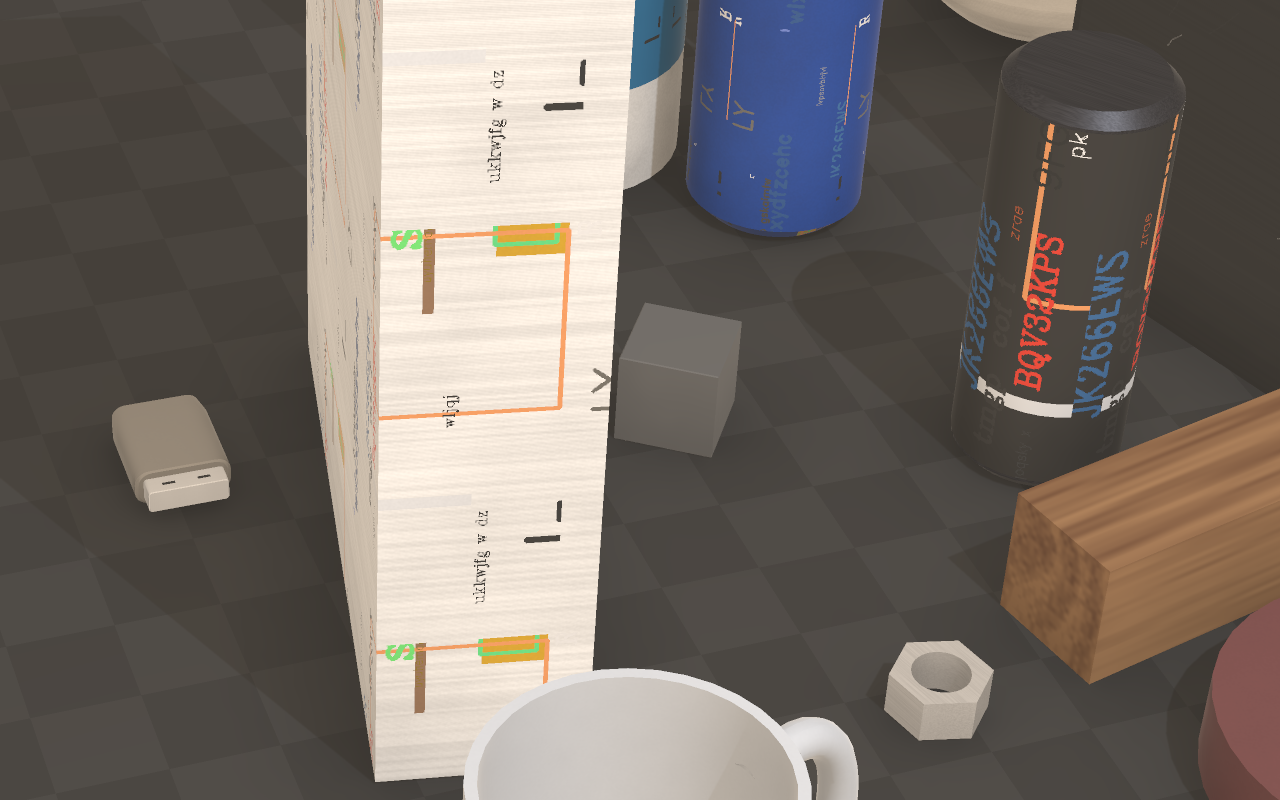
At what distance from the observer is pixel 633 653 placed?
2.968 feet

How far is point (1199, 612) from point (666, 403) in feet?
0.564

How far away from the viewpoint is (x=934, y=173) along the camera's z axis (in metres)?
1.116

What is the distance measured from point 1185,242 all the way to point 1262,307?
0.114 ft

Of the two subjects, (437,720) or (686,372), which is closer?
(437,720)

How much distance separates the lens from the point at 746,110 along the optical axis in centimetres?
104.5

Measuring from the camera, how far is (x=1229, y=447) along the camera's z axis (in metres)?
0.929

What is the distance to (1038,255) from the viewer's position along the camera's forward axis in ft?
3.033

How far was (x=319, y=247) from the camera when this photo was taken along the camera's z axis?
0.942m

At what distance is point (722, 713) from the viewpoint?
73.7cm

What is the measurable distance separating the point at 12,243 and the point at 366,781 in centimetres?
28.0

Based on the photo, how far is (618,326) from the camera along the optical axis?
3.384 feet

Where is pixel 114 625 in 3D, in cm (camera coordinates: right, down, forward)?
(-14.8, 6.3, 90.1)

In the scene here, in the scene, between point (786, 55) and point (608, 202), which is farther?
point (786, 55)

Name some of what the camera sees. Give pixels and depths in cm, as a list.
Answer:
- plug (171, 453): 94.7 cm
- can (1065, 252): 92.1 cm

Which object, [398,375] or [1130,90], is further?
[1130,90]

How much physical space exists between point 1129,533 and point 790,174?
215mm

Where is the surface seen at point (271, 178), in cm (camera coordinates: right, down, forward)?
(-12.5, -7.5, 108.9)
